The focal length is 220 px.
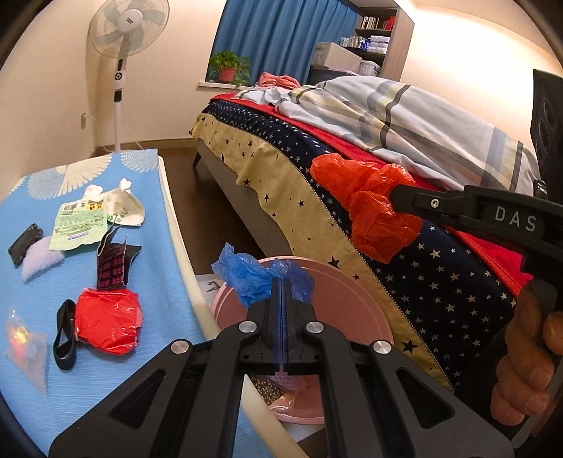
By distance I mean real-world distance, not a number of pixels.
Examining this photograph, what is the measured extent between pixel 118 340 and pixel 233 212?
32.75 inches

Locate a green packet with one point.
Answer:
(79, 226)

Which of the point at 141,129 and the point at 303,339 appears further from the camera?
the point at 141,129

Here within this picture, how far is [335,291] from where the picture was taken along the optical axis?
34.6 cm

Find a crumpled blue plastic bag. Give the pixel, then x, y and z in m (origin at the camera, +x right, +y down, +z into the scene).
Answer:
(253, 273), at (-0.018, 0.028, 0.137)

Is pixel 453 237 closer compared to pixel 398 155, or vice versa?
pixel 453 237

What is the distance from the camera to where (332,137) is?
0.397 meters

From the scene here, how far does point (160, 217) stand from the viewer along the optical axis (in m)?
0.269

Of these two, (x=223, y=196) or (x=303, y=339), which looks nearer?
(x=303, y=339)

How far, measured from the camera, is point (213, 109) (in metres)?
0.862

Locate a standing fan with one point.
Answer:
(121,70)

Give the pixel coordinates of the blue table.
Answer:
(21,292)

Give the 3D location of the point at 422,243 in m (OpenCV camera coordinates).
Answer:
(0.176, 0.017, 0.230)

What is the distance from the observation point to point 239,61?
137.8 centimetres

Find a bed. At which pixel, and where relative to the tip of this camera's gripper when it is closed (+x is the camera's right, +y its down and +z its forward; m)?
(446,276), offset (0.204, 0.022, 0.078)

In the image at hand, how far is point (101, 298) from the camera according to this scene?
0.145 m

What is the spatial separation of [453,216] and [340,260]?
264mm

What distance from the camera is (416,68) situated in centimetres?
169.6

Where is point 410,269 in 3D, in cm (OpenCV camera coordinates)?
(17.1, 5.2, 24.9)

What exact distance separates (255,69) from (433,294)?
233.4cm

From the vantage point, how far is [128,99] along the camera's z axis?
3.052 feet

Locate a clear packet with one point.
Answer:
(25, 349)

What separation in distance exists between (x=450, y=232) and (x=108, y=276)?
40.6cm
